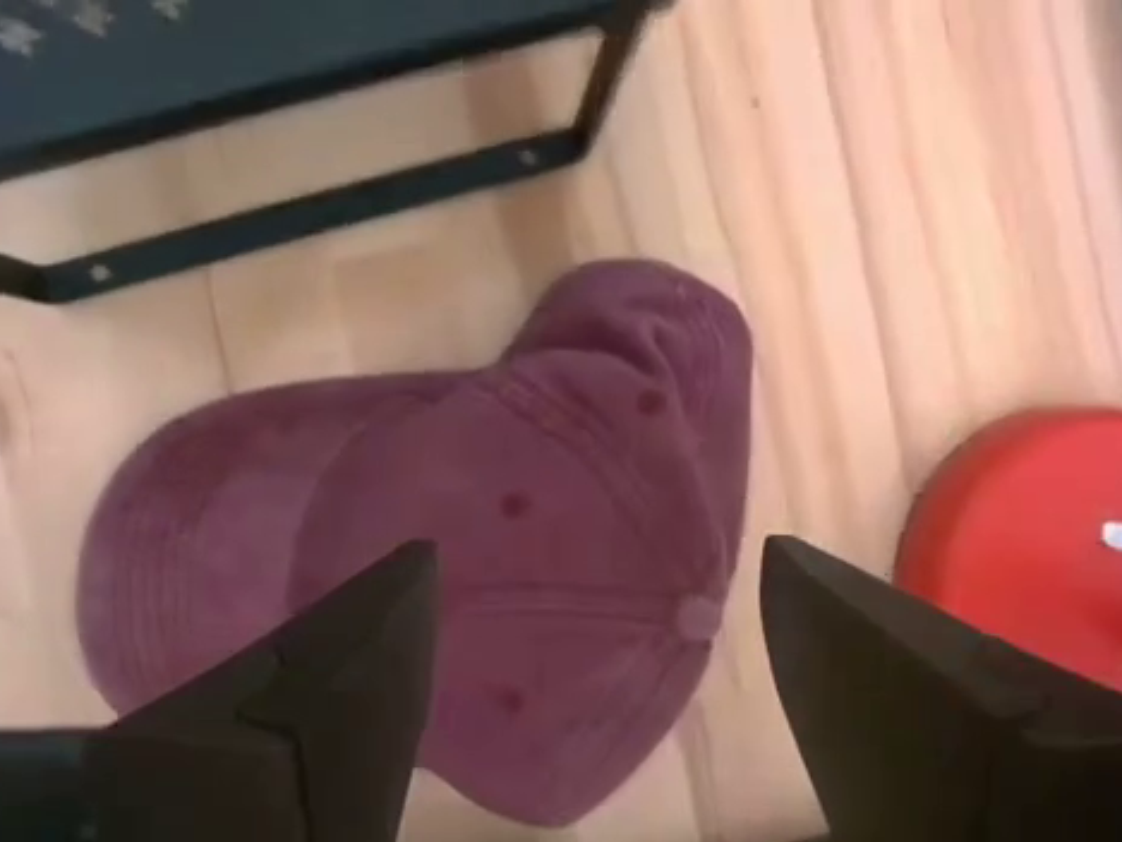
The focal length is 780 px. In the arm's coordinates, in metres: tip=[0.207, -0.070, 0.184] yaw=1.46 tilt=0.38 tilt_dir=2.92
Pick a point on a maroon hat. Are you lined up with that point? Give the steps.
Maroon hat: at (552, 459)
Going straight down, the gripper lands at: (544, 501)
Error right in the picture ~ 0.002 m
Error up in the picture ~ 0.014 m
Picture right, in the arm's axes = (cos(yaw), sin(yaw)) = (cos(1.46), sin(1.46)) = (0.111, 0.994)
Picture up, in the arm's axes = (-sin(yaw), cos(yaw)) = (-0.994, 0.111)
Move = error right * picture right + error up * picture up = 0.002 * (0.111, 0.994) + 0.014 * (-0.994, 0.111) = (-0.014, 0.004) m
Goal = tip + move = (0.207, -0.070) + (-0.014, 0.004) = (0.193, -0.066) m
Distance to move = sqrt((-0.014)**2 + 0.004**2) = 0.015 m
Lined up (within 0.02 m)? 0.015 < 0.02, so yes
